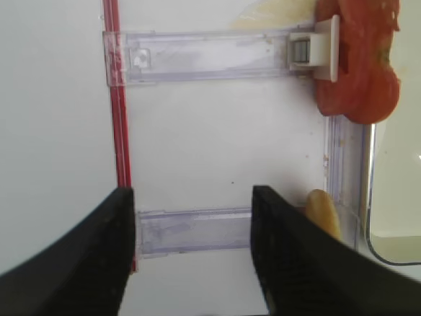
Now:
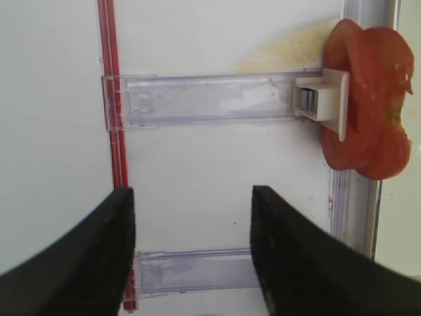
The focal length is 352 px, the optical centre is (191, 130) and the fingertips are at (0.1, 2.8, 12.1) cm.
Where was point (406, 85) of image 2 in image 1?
[393, 23]
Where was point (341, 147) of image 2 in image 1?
[333, 91]
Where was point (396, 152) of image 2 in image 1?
[386, 91]
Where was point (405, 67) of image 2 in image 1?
[391, 5]
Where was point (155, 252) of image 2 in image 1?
[154, 211]
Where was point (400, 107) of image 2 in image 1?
[388, 47]
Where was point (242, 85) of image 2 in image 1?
[238, 41]
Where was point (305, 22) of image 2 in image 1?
out of view
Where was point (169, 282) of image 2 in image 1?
[168, 242]
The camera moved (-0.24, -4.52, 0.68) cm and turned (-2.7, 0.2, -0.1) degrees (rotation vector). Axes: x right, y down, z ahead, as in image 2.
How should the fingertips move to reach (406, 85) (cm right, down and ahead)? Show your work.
Same point in image 1: (393, 23)
Lens distortion: small
With the camera's turn undone = (393, 23) rotated by (2.7, -0.2, 0.1) degrees = (395, 5)
Disparity in y = 5 - 85 = -80 px
Pixels from centre = 5 - 130 = -125 px
Depth = (focal length × move down - pixels from centre × move ahead) / disparity = (352 × (-4.52) - (-125) × 0.68) / (-80) = (-1591.04 - (-85)) / (-80) = -1506.04 / (-80) = 18.8 cm
Right of the camera = (x - centre x) × depth / focal length = (406 - 191) × 18.8 / 352 = 11.5 cm
Down from the camera = (y - centre y) × depth / focal length = (85 - 130) × 18.8 / 352 = -2.4 cm
Offset = (right, down, depth) - fingertips = (11.5, -2.4, 18.8) - (0.1, 2.8, 12.1) = (11.4, -5.2, 6.7) cm
Between the fingers? no
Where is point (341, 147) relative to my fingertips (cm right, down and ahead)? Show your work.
Same point in image 1: (333, 91)
Lens distortion: small
With the camera's turn undone = (333, 91) rotated by (2.7, -0.2, 0.1) degrees = (333, 74)
Disparity in y = 74 - 147 = -73 px
Pixels from centre = 74 - 130 = -56 px
Depth = (focal length × move down - pixels from centre × move ahead) / disparity = (352 × (-4.52) - (-56) × 0.68) / (-73) = (-1591.04 - (-38.08)) / (-73) = -1552.96 / (-73) = 21.3 cm
Right of the camera = (x - centre x) × depth / focal length = (341 - 191) × 21.3 / 352 = 9.1 cm
Down from the camera = (y - centre y) × depth / focal length = (147 - 130) × 21.3 / 352 = 1.0 cm
Offset = (right, down, depth) - fingertips = (9.1, 1.0, 21.3) - (0.1, 2.8, 12.1) = (9.0, -1.8, 9.2) cm
Between the fingers? no
